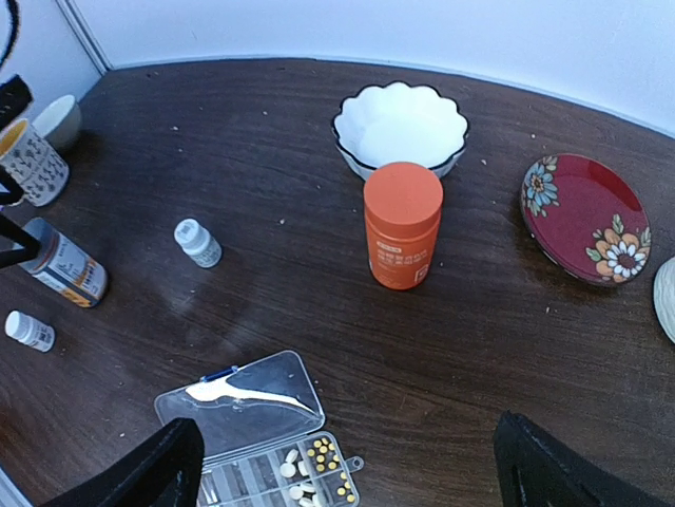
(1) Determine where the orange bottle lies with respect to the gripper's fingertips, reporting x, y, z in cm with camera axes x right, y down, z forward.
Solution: (3.6, -9.2, 13.2)
